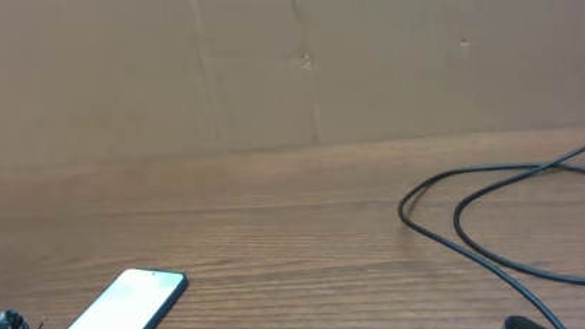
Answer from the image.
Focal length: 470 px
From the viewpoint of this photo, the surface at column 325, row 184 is 54.7 centimetres away.
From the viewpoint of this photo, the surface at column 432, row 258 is 39.2 centimetres away.
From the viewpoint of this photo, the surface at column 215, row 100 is 66.9 centimetres away.
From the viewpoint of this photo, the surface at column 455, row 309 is 33.8 centimetres away.
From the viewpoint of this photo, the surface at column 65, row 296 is 44.2 centimetres away.
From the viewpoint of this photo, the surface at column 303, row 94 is 63.2 centimetres away.
